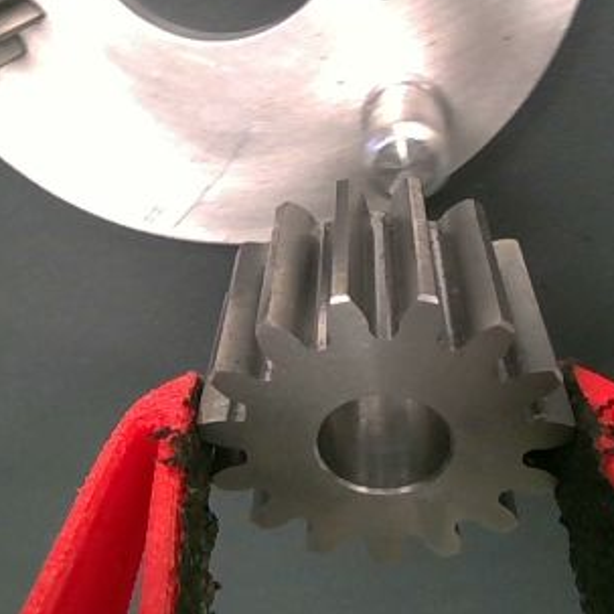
[request] Do you know how wide the gear located at (381,388) is?
1. 7 cm 2. 4 cm 3. 1 cm 4. 2 cm
[reply] 2
